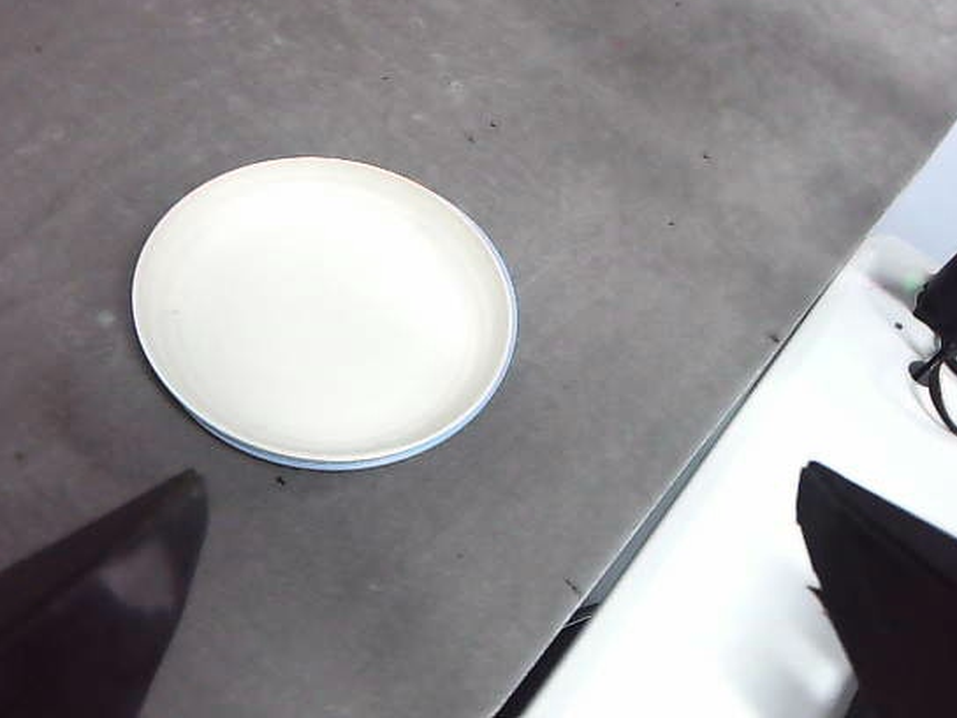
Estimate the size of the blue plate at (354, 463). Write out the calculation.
True span ≈ 21.3 cm
Edges: (130, 299), (516, 328)
Span in the image = √((516 - 130)² + (328 - 299)²) = 387 px
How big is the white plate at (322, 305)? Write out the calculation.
True span ≈ 21.3 cm
Edges: (130, 296), (516, 331)
Span in the image = √((516 - 130)² + (331 - 296)²) = 388 px
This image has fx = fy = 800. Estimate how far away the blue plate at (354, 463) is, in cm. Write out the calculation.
Depth = focal length · true span / span in the image = 800 · 21.3 / 387 = 44.0 cm
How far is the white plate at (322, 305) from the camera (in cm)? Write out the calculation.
Depth = focal length · true span / span in the image = 800 · 21.3 / 388 = 43.9 cm
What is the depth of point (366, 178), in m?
0.512
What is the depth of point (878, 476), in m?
0.484
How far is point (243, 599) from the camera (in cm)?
37.7
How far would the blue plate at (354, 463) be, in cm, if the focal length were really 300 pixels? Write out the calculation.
Depth = focal length · true span / span in the image = 300 · 21.3 / 387 = 16.5 cm
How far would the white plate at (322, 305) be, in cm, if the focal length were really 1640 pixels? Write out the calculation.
Depth = focal length · true span / span in the image = 1640 · 21.3 / 388 = 90.0 cm
